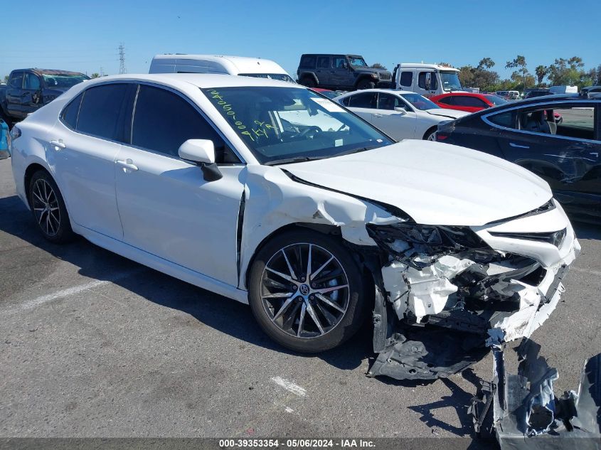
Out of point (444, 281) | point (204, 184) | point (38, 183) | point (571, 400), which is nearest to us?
point (571, 400)

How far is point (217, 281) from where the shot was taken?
3.71 metres

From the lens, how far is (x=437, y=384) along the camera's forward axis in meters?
3.10

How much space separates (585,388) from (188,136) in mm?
2903

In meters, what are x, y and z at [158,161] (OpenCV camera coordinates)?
(-1.04, -0.47, 3.94)

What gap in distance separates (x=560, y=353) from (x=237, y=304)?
7.46ft

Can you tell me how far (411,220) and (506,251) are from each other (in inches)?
21.9

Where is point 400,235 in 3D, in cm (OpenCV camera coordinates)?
(55, 6, 294)

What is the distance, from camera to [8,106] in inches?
672

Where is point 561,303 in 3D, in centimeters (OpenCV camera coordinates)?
(203, 61, 416)

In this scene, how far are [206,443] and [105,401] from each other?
0.69 meters

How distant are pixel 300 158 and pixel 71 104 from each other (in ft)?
8.58

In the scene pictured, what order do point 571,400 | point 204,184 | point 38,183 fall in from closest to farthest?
point 571,400
point 204,184
point 38,183

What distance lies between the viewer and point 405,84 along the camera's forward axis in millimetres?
20516

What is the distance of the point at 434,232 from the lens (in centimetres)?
290

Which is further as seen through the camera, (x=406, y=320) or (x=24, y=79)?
(x=24, y=79)

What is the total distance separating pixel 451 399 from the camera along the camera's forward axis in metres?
2.97

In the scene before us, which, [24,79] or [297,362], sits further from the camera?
[24,79]

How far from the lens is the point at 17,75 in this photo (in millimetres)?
16719

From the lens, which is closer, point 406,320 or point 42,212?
point 406,320

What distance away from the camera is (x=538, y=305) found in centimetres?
303

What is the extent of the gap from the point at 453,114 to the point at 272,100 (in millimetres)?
8628

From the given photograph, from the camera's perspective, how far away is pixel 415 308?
292cm
